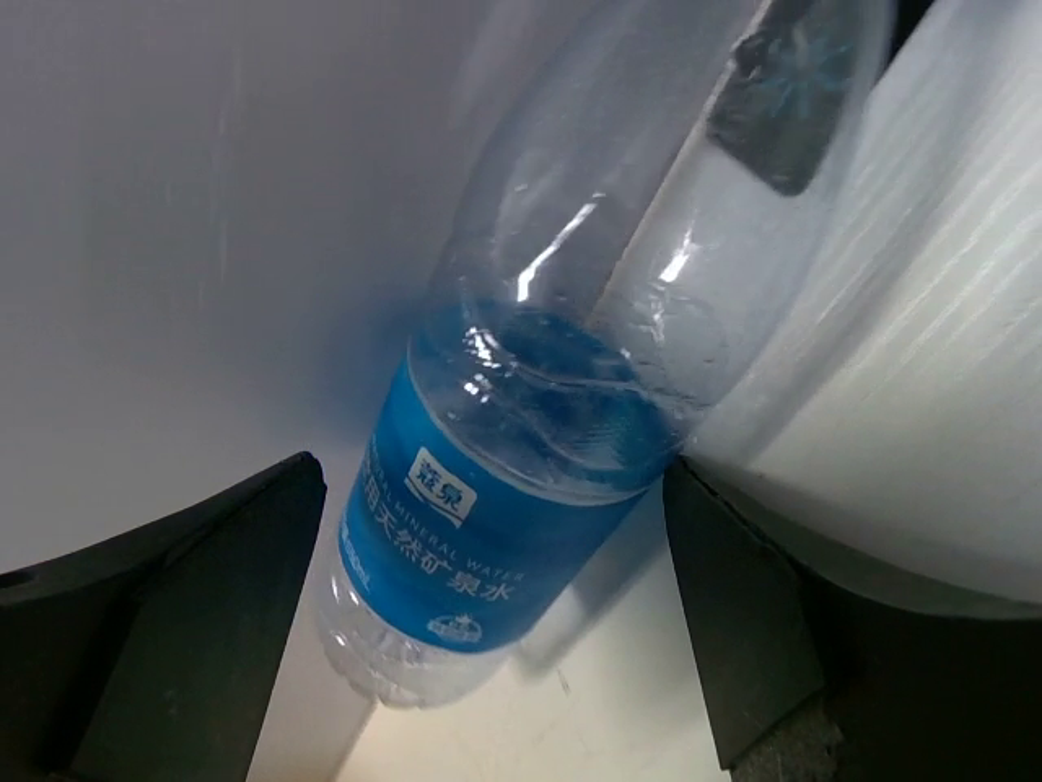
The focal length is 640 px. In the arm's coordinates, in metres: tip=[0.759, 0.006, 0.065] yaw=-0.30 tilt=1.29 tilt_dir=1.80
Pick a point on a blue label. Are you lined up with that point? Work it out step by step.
Blue label: pixel (489, 536)
Going straight down, the gripper lands at: (494, 471)
Error right in the image ≈ 0.012 m
Error up in the image ≈ -0.013 m
Image right, in the arm's axes = (cos(yaw), sin(yaw)) = (cos(-0.30), sin(-0.30)) = (0.955, -0.296)
Image up, in the arm's axes = (-sin(yaw), cos(yaw)) = (0.296, 0.955)
Move = error right · image right + error up · image up = 0.012 · (0.955, -0.296) + (-0.013) · (0.296, 0.955) = (0.008, -0.016) m
Target = tip + move = (0.759, 0.006) + (0.008, -0.016) = (0.767, -0.010) m
Length of the move = √(0.008² + (-0.016)²) = 0.018 m
Lined up (within 0.02 m)? 0.018 < 0.02, so yes
